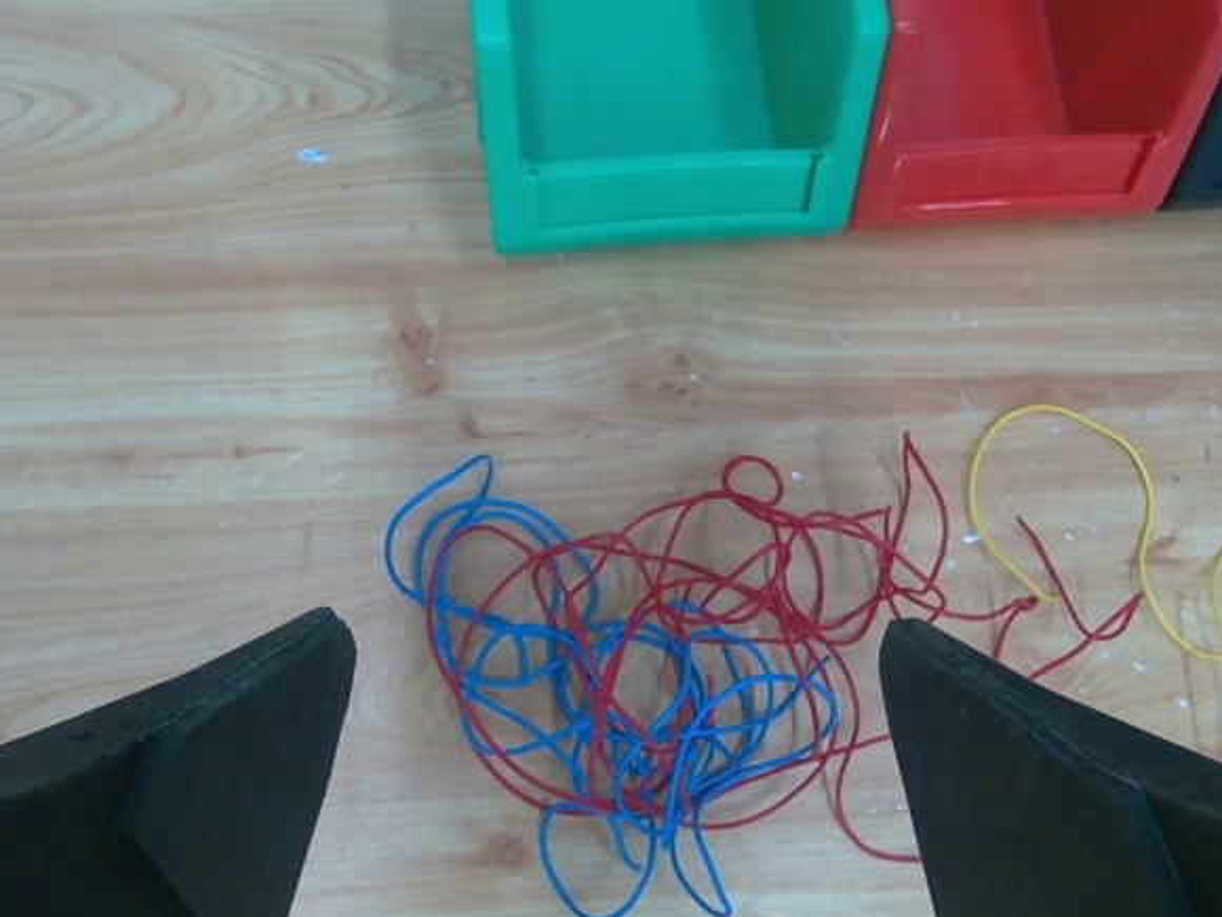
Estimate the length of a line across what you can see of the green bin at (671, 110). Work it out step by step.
Actual size ≈ 12.0 cm
Edges: (481, 126), (866, 126)
Size in pixels = 866 − 481 = 385 px
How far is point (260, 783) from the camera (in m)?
0.11
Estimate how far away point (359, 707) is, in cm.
29.6
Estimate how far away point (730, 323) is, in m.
0.33
